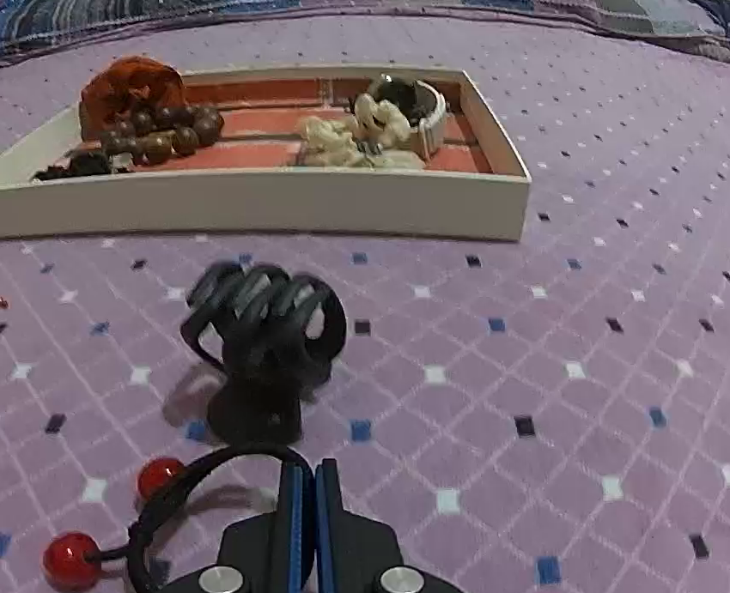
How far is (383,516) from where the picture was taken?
0.140 meters

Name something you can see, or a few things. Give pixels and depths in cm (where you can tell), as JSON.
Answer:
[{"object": "black hair tie", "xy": [205, 488]}, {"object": "tray", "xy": [248, 214], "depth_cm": 26.3}]

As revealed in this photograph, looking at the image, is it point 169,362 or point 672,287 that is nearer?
point 169,362

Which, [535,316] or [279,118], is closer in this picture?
[535,316]

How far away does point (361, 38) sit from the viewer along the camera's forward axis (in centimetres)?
73.5

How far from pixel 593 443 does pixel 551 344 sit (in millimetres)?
50

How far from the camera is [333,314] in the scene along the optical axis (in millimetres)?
158

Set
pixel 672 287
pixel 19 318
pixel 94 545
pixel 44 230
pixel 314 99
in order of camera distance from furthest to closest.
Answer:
pixel 314 99 > pixel 44 230 > pixel 672 287 > pixel 19 318 > pixel 94 545

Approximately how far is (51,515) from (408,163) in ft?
0.856

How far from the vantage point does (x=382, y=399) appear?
0.177 meters

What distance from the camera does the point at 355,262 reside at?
0.808 feet

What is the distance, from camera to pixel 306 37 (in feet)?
2.472

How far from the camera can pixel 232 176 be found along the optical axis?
0.822 feet

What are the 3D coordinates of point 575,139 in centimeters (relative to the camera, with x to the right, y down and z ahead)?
(18.0, -13.4, 41.2)

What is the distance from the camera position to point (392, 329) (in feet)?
0.679

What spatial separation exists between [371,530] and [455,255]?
181mm

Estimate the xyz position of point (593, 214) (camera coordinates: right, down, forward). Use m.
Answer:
(0.140, -0.052, 0.302)

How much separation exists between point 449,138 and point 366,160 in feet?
0.362
